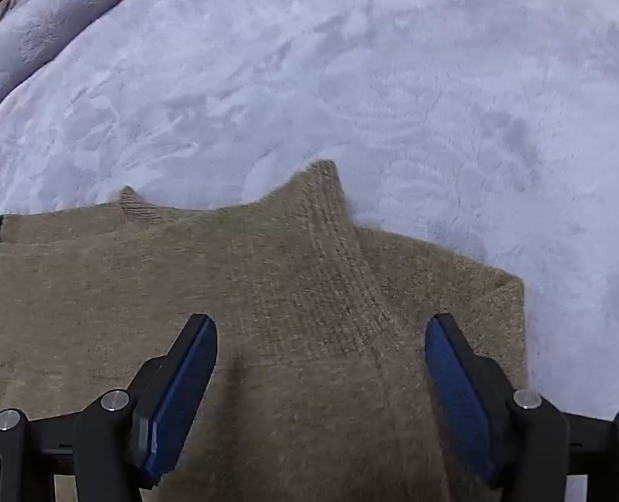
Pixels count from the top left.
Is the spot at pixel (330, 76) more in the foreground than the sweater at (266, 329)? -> No
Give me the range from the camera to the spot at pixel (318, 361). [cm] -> 13.5
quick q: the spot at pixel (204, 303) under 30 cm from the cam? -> Yes
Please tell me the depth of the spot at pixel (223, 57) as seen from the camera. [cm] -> 24.1
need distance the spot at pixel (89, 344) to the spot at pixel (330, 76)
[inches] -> 7.4
